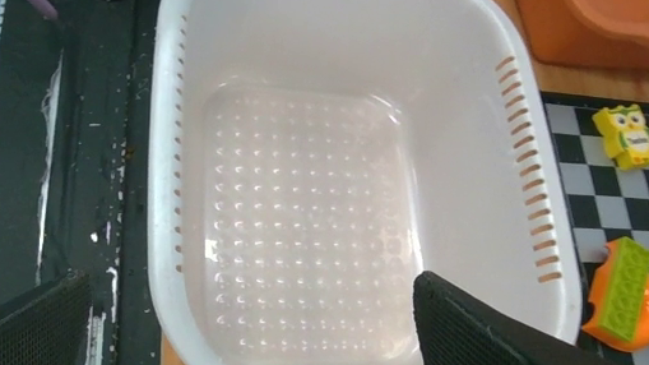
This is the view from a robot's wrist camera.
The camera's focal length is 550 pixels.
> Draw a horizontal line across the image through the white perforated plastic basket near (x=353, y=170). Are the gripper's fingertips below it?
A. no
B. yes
B
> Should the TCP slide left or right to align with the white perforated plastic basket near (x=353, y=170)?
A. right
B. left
A
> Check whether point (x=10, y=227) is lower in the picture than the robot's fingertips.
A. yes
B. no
B
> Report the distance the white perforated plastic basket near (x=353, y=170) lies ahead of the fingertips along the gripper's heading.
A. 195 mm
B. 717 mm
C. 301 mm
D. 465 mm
C
